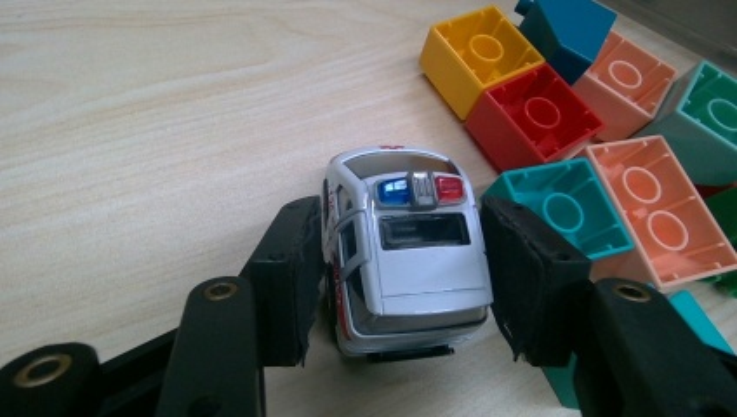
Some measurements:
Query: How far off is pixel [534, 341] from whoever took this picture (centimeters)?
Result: 7.2 cm, roughly.
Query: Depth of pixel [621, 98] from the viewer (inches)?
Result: I'd estimate 5.3 in.
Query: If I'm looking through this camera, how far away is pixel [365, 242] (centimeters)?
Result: Its depth is about 8.1 cm.
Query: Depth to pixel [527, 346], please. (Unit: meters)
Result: Around 0.074 m.
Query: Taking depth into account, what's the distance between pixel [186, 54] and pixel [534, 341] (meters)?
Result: I get 0.152 m.
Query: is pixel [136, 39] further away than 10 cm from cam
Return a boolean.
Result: True
